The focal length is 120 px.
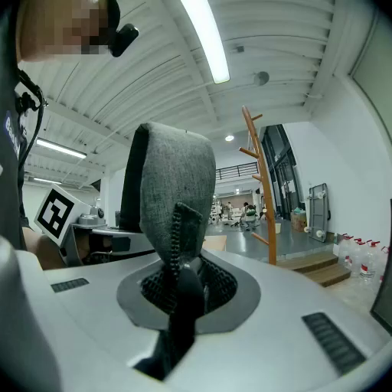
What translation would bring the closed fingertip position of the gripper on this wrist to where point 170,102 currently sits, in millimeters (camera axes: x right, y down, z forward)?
(-382, -1514, 1378)

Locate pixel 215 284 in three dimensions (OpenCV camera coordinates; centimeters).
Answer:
(1.5, 6.7, 7.4)

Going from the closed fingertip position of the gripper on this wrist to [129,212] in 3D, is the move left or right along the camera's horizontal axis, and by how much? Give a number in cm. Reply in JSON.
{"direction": "left", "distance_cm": 9.5}

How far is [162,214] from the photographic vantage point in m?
0.076

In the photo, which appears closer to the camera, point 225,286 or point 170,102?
point 225,286

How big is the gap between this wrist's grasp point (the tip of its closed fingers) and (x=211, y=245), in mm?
1436

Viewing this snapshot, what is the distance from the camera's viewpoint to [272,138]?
4.020m

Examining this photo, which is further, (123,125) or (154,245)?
(123,125)

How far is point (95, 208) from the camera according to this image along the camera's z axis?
0.161 meters

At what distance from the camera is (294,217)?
2.634 meters

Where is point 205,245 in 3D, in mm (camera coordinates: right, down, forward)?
(124, 642, 1436)

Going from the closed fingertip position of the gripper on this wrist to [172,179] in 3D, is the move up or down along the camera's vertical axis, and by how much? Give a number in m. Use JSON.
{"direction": "up", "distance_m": 0.063}

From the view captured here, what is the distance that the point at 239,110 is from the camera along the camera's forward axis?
5.659 ft

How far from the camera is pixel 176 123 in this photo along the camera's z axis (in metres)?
1.997

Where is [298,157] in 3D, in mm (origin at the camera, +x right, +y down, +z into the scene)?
(2609, -967, 2271)

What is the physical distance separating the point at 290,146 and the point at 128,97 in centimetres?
423.6

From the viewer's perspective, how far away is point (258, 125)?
5.991 ft

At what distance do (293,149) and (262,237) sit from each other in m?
2.503

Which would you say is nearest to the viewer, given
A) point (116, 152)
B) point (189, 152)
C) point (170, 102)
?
point (189, 152)

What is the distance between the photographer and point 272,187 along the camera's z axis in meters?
5.035

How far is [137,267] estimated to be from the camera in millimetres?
71

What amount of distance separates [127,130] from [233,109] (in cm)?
207.4

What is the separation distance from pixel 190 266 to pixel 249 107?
8.015 feet

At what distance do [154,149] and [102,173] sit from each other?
177.17 inches

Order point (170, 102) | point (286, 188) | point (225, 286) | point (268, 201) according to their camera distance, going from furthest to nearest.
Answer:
point (286, 188)
point (170, 102)
point (268, 201)
point (225, 286)

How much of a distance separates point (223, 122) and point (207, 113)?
35.5cm

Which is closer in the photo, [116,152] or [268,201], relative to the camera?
[268,201]
